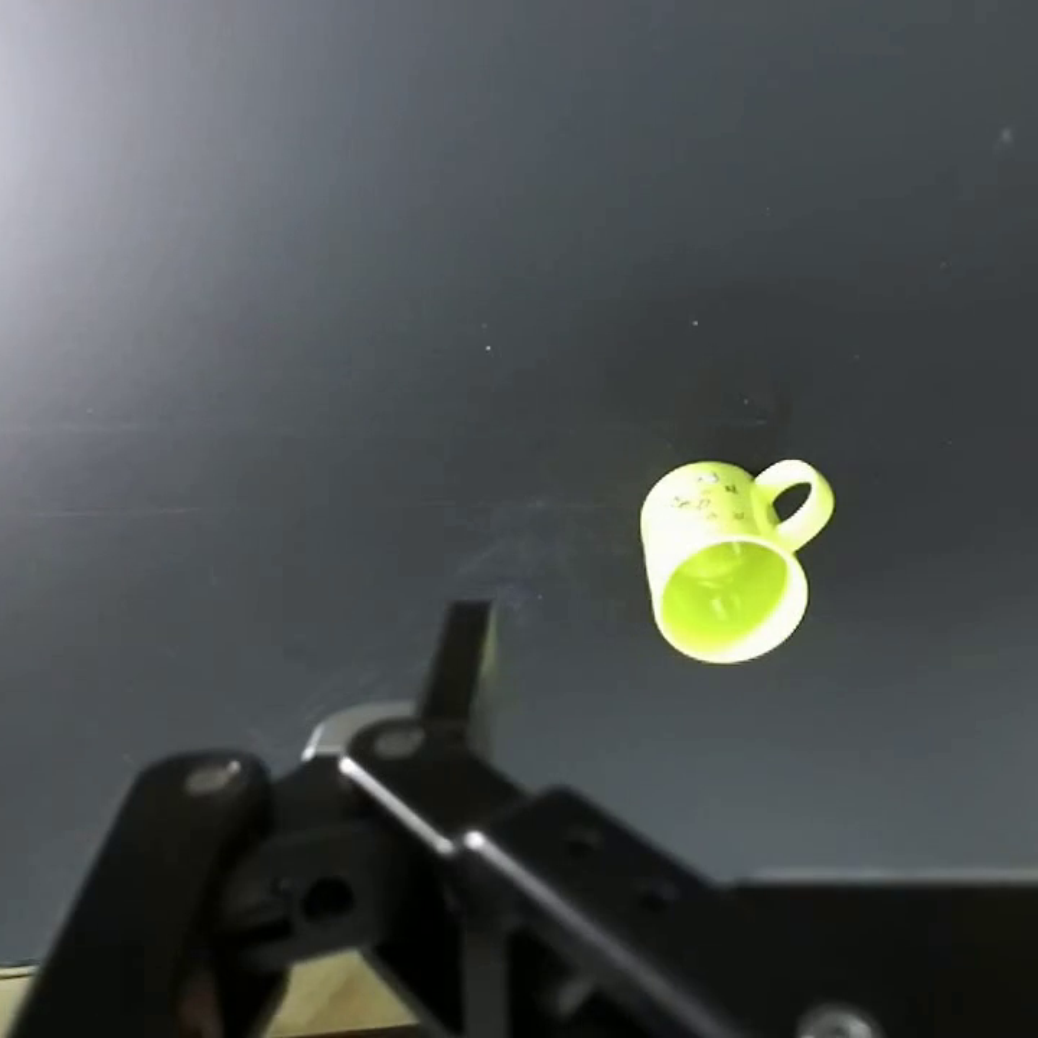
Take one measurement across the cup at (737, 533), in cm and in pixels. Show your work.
Real size ≈ 12.2 cm
Endpoints: (736, 464), (739, 661)
Size in pixels = √((739 - 736)² + (661 - 464)²) = 197 px
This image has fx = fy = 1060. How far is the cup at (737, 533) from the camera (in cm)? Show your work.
Depth = focal length × real size / size in pixels = 1060 × 12.2 / 197 = 65.6 cm
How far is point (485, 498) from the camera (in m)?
0.674
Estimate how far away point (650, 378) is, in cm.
63.8
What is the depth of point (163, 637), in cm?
71.9
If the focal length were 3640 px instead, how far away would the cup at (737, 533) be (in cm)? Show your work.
Depth = focal length × real size / size in pixels = 3640 × 12.2 / 197 = 225.4 cm
